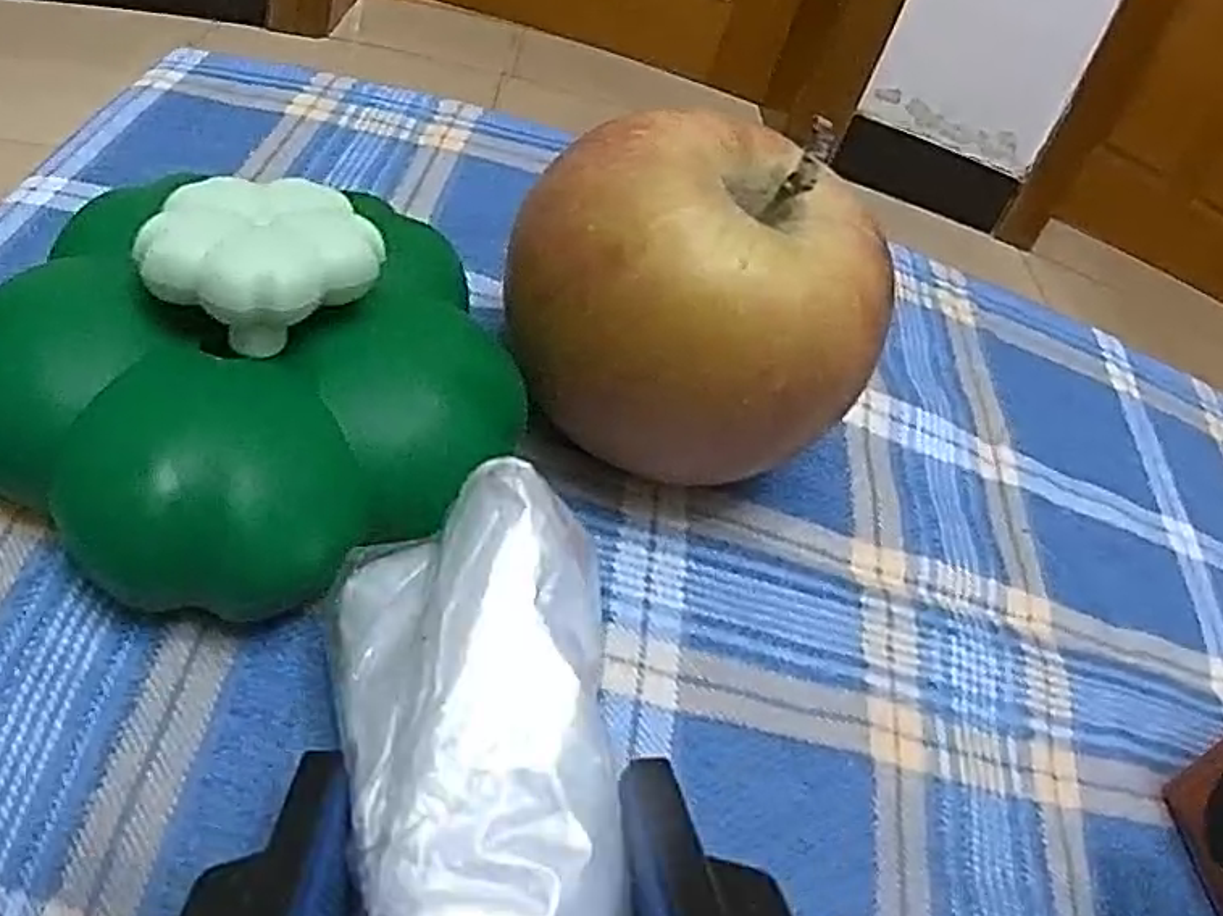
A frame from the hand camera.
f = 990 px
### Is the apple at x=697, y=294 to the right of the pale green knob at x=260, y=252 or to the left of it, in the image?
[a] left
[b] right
b

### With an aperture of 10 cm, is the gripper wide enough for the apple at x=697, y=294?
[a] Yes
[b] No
a

